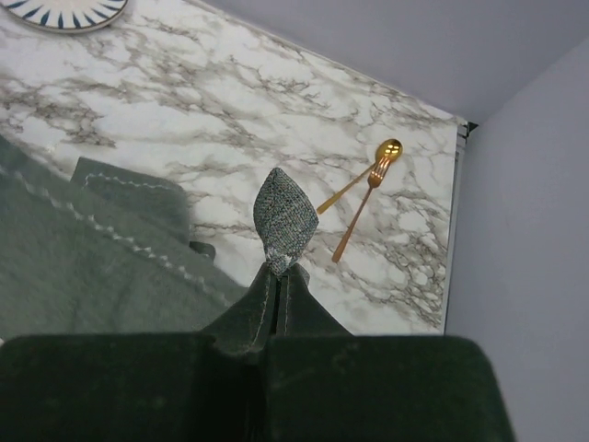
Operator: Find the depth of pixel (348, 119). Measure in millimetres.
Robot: around 660 mm
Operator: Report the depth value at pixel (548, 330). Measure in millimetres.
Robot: around 432 mm
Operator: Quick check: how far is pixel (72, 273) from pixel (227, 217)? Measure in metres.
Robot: around 0.209 m
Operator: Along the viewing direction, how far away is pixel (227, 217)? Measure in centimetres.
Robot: around 53.5 cm
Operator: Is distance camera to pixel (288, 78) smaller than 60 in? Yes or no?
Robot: yes
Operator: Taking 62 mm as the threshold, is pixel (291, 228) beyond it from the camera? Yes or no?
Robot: yes
